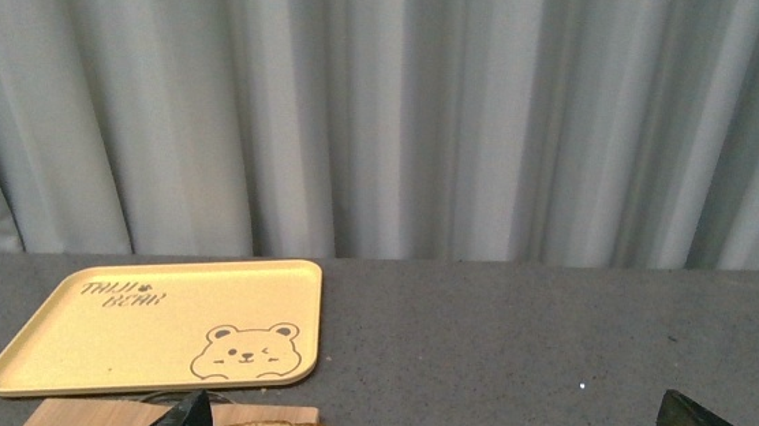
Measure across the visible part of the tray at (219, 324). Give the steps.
Actual size ≈ 31.0 cm
Opposite edges: (17, 333), (319, 321)
Apparent size = √((319 - 17)² + (333 - 321)²) = 302 px
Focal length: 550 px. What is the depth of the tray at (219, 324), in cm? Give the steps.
Depth = focal length · actual size / apparent size = 550 · 31.0 / 302 = 56.5 cm
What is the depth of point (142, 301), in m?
0.624
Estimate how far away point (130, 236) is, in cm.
73.2
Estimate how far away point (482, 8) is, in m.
0.585
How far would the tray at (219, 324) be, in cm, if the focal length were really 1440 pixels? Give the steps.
Depth = focal length · actual size / apparent size = 1440 · 31.0 / 302 = 147.8 cm
